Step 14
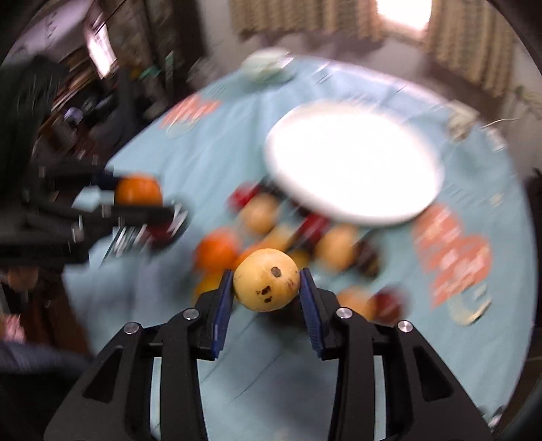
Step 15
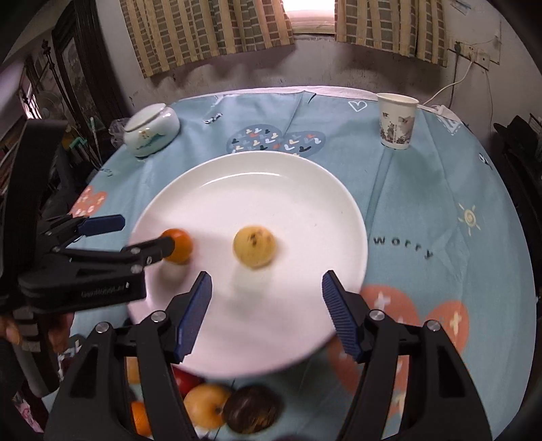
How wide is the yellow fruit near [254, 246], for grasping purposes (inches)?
1.6 in.
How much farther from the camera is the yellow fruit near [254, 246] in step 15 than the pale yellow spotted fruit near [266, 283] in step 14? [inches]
3.2 in.
